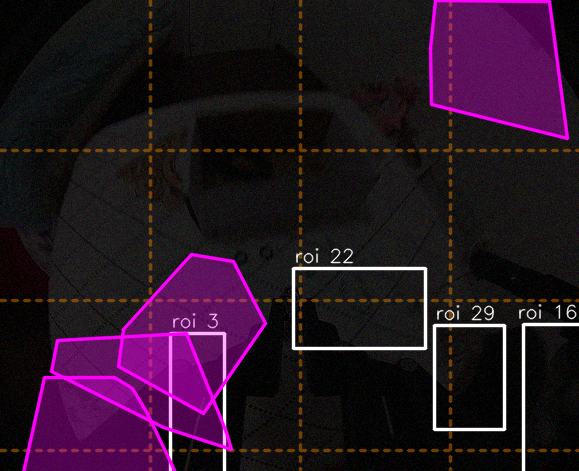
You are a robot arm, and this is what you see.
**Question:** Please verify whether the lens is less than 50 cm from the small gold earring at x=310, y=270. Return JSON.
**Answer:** {"estimate": true}

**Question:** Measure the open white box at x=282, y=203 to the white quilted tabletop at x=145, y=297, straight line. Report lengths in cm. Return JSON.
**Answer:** {"estimate_cm": 17}

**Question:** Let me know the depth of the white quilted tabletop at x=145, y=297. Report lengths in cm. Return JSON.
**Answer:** {"estimate_cm": 18}

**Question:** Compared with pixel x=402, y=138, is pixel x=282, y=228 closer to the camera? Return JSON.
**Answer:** {"estimate": true}

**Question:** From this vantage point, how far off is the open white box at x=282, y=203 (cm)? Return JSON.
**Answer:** {"estimate_cm": 21}

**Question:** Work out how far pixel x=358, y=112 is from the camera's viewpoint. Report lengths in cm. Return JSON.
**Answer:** {"estimate_cm": 38}

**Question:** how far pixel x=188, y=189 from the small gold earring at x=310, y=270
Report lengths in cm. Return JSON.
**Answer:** {"estimate_cm": 14}

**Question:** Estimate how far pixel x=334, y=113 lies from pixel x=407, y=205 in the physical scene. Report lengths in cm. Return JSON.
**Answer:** {"estimate_cm": 16}

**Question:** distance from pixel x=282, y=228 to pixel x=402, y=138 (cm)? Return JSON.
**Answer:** {"estimate_cm": 77}

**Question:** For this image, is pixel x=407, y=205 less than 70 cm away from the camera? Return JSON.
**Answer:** {"estimate": true}

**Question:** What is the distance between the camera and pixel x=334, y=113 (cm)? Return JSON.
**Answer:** {"estimate_cm": 24}

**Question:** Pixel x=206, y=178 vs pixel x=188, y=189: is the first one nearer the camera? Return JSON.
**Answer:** {"estimate": false}

